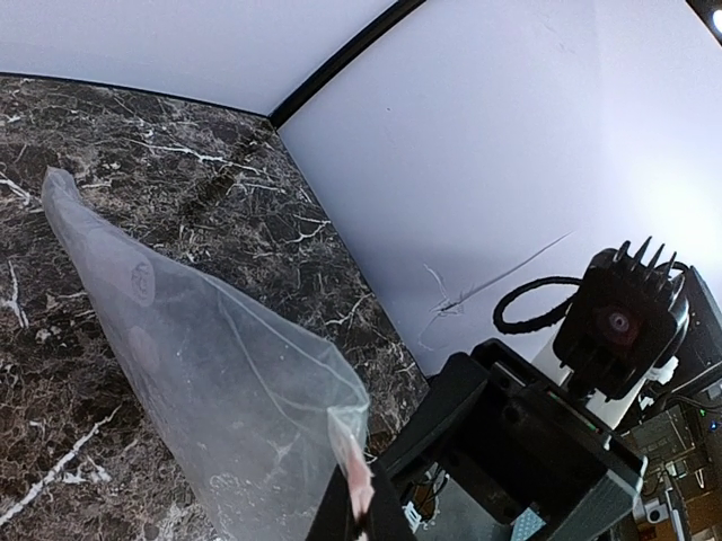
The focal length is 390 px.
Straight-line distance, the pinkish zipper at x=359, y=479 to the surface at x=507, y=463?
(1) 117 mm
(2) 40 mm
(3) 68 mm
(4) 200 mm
1
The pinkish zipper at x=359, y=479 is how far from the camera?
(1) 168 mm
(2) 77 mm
2
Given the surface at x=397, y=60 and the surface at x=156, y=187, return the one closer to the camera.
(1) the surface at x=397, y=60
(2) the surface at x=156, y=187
2
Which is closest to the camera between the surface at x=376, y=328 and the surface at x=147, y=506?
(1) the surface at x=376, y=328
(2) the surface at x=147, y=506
2
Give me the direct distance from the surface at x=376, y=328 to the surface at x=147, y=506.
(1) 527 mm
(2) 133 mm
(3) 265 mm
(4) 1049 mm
1
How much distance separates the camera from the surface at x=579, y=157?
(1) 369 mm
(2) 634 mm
2
